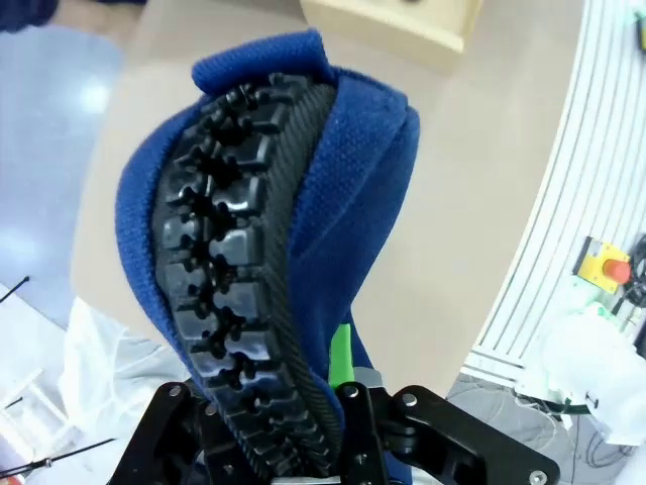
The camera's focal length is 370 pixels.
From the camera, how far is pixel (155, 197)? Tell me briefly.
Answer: From the lens, pixel (155, 197) is about 6.9 cm away.
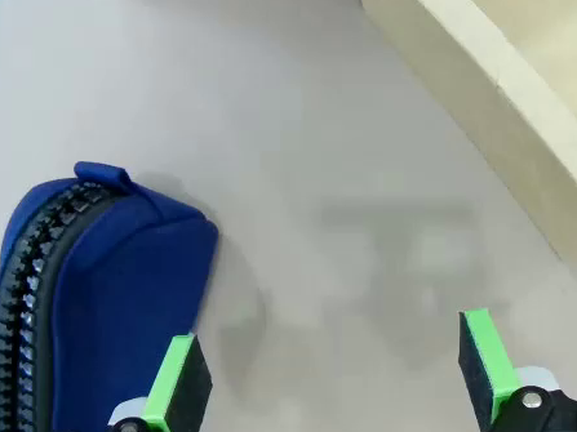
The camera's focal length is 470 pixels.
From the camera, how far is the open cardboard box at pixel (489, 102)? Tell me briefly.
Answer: From the lens, the open cardboard box at pixel (489, 102) is about 17.8 cm away.
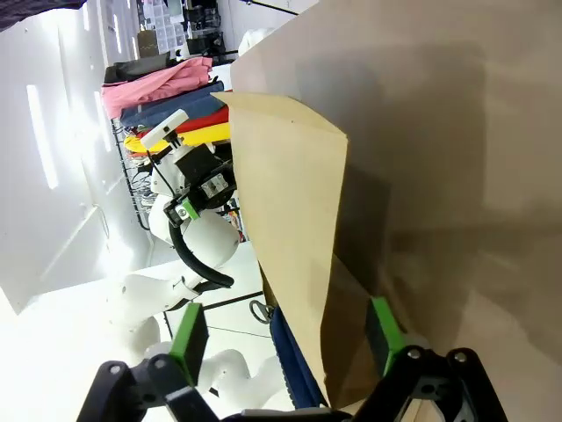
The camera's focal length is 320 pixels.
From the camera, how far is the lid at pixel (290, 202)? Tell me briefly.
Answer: From the lens, the lid at pixel (290, 202) is about 17.6 cm away.
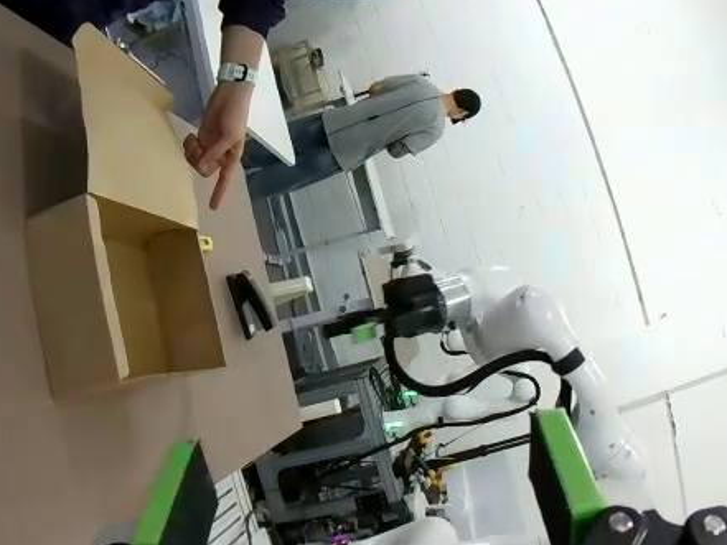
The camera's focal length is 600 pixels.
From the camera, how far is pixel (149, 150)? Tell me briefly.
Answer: From the lens, pixel (149, 150) is about 66.3 cm away.
